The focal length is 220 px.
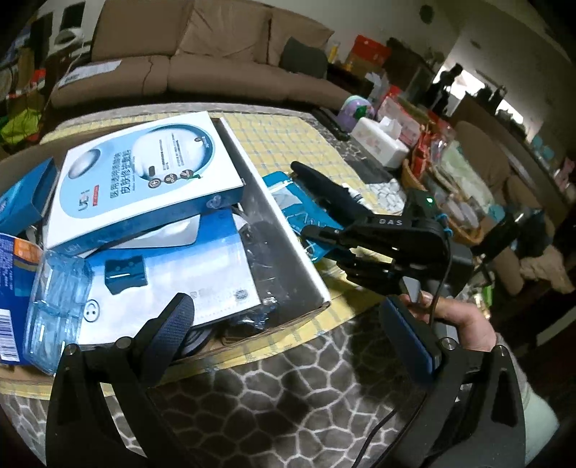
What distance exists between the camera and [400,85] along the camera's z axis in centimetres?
181.3

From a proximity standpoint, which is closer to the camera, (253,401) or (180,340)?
(180,340)

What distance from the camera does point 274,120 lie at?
21.93 inches

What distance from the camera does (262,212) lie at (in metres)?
0.185

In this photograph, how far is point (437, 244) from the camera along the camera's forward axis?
0.163 metres

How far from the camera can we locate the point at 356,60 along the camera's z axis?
1479 mm

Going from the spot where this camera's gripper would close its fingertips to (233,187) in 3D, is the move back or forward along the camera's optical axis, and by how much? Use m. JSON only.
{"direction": "forward", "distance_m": 0.042}

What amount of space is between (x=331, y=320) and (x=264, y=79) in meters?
1.156

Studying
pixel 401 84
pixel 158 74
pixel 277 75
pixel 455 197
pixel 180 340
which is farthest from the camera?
pixel 401 84

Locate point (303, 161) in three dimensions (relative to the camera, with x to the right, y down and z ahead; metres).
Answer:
(0.038, -0.153, 0.461)

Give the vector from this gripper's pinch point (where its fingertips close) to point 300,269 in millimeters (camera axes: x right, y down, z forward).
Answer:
(10, -9, 22)

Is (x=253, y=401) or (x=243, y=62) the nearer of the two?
(x=253, y=401)

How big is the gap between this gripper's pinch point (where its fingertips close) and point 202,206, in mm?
95

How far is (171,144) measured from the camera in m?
0.182

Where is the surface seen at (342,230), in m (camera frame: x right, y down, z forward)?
(0.057, -0.001, 0.218)

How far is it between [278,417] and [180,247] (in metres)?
0.184

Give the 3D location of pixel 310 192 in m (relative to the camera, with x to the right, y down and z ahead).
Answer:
(0.038, -0.062, 0.344)

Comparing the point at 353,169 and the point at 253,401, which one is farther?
the point at 353,169

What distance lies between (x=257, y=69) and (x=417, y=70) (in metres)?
1.952

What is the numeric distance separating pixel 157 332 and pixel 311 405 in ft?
0.628

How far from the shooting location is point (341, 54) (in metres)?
1.639

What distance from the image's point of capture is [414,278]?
0.604ft

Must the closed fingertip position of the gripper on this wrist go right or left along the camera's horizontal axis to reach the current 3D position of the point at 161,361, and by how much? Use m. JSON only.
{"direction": "left", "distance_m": 0.051}

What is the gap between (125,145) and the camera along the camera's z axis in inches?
6.67

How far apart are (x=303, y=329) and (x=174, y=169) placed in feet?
0.683

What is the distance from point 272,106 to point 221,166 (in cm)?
107.6

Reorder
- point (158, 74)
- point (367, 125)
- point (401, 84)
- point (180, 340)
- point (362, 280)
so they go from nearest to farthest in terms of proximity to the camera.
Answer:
1. point (180, 340)
2. point (362, 280)
3. point (367, 125)
4. point (158, 74)
5. point (401, 84)
